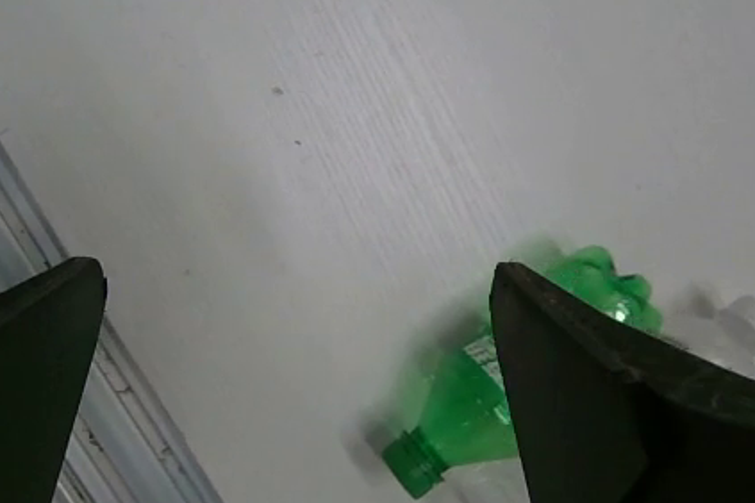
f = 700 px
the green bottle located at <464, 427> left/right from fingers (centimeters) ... 7.8 to the right
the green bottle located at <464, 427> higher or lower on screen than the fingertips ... lower
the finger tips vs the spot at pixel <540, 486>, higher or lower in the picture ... higher
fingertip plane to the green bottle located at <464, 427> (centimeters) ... 5.0
